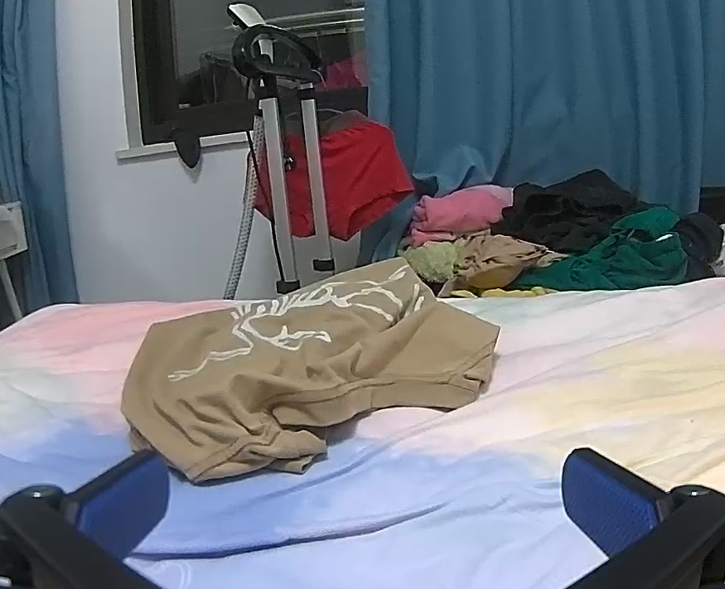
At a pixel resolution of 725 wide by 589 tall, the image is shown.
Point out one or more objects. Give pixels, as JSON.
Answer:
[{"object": "red garment", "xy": [297, 178]}]

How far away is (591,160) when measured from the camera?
160.8 cm

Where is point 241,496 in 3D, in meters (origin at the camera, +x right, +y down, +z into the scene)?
(-0.078, 0.129, 0.376)

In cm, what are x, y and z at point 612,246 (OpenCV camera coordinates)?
(54.0, -10.6, 125.7)

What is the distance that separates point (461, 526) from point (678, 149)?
5.150 ft

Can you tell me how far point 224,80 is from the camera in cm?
177.1

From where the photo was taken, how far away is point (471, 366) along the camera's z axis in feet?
1.576

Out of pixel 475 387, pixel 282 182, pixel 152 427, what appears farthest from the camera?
pixel 282 182

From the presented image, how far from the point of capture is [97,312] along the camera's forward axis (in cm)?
72.6

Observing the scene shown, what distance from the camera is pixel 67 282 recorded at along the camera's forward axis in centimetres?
186.1

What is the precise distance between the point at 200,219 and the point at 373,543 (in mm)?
1600

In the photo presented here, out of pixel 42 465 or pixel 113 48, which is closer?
pixel 42 465

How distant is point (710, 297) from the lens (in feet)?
2.048

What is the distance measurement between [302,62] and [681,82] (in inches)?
41.23

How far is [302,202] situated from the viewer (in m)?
1.410

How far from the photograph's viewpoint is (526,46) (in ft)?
5.036

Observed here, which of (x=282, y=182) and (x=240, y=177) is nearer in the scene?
(x=282, y=182)

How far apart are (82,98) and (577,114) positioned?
1492 mm
